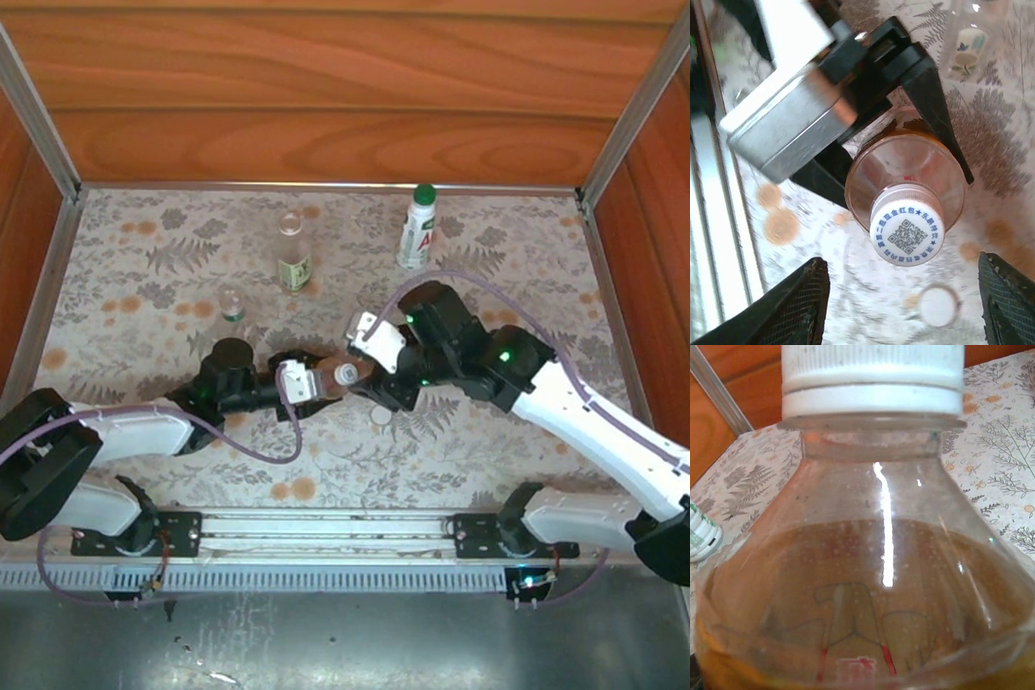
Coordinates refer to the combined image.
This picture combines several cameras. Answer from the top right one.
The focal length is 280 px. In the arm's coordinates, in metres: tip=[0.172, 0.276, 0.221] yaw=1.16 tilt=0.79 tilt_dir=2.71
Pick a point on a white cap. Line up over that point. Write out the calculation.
White cap: at (907, 234)
Spot straight below the gripper: (902, 268)
Offset right in the picture ≈ 0.002 m
Offset up in the picture ≈ 0.013 m
Picture right, in the arm's axes = (cos(yaw), sin(yaw)) = (cos(1.16), sin(1.16)) = (0.399, 0.917)
Picture up, in the arm's axes = (-sin(yaw), cos(yaw)) = (-0.917, 0.399)
Move = offset right * picture right + offset up * picture up = 0.002 * (0.399, 0.917) + 0.013 * (-0.917, 0.399) = (-0.011, 0.007) m
New position = tip + move = (0.172, 0.276) + (-0.011, 0.007) = (0.161, 0.283) m
Distance to move = sqrt((-0.011)^2 + 0.007^2) = 0.013 m
Lined up before the move (within 0.02 m)? 0.013 < 0.02, so yes
